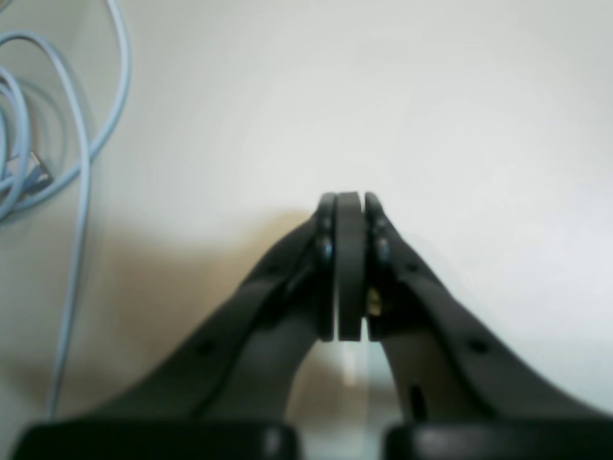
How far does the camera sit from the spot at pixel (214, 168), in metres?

I'd estimate 0.171m.

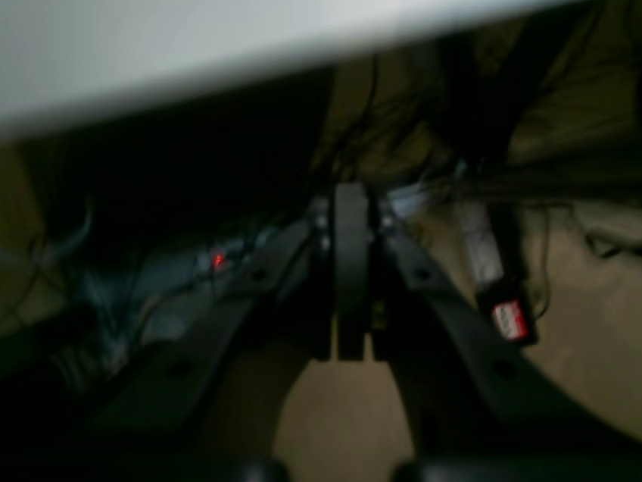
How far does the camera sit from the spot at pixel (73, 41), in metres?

I'd estimate 0.169m.

